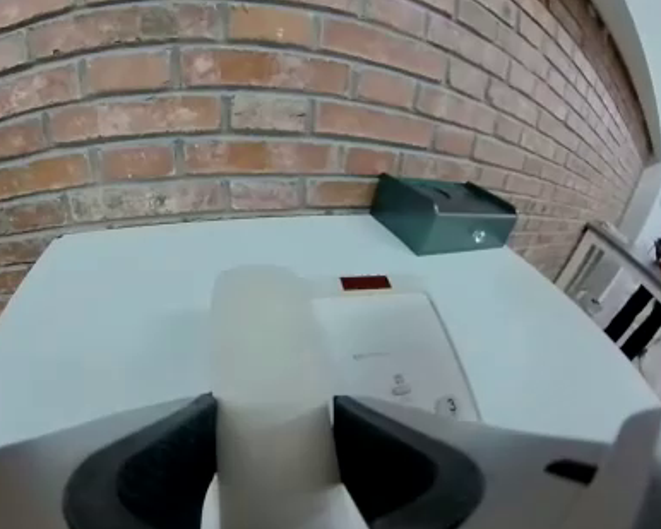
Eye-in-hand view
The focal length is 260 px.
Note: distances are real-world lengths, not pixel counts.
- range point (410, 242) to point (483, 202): 19.6 cm
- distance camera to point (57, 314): 17.5 cm
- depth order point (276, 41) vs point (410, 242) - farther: point (410, 242)
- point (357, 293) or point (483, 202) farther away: point (483, 202)
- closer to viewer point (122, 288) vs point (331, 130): point (122, 288)
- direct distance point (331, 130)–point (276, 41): 15.0 cm
